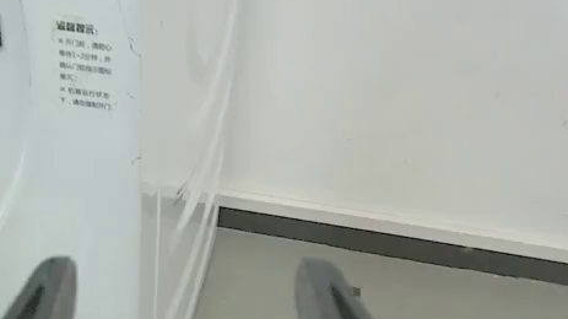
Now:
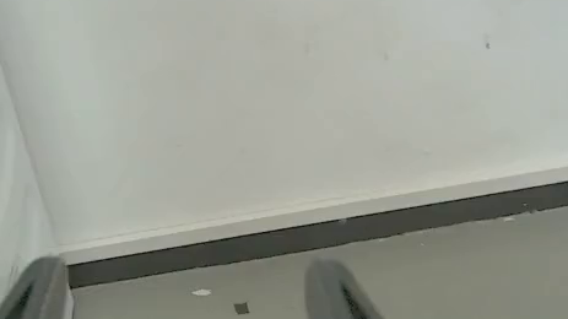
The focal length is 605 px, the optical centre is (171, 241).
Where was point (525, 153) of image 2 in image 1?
out of view
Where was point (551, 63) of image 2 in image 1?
out of view
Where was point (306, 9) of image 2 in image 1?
[510, 62]
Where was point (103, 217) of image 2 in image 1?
[266, 178]
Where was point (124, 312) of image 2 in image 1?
[256, 260]
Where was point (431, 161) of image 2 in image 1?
out of view
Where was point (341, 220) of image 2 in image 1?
[467, 247]
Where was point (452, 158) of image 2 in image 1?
out of view
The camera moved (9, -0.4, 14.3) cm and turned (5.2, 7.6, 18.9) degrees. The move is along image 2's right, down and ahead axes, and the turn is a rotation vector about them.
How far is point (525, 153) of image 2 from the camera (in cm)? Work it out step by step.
Match in image 1: out of view, so can't triangulate
Estimated depth ≈ 79.7 cm
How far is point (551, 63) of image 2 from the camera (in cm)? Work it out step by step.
Match in image 1: out of view, so can't triangulate
Estimated depth ≈ 73.4 cm
